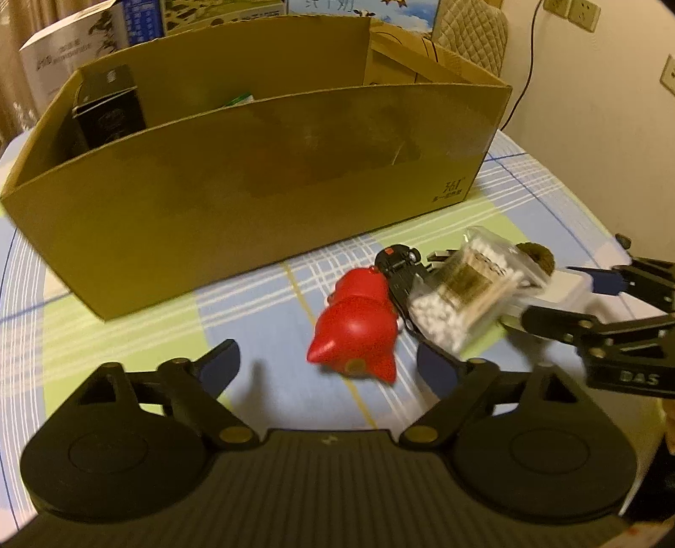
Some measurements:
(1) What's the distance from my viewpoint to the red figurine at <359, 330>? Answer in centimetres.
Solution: about 16 centimetres
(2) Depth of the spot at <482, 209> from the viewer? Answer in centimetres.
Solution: about 29 centimetres
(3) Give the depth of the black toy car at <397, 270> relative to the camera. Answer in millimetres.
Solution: about 209 millimetres
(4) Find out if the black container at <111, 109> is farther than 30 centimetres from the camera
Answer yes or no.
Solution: no
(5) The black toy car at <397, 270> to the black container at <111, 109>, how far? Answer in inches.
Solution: about 9 inches
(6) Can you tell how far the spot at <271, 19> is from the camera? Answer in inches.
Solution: about 10 inches
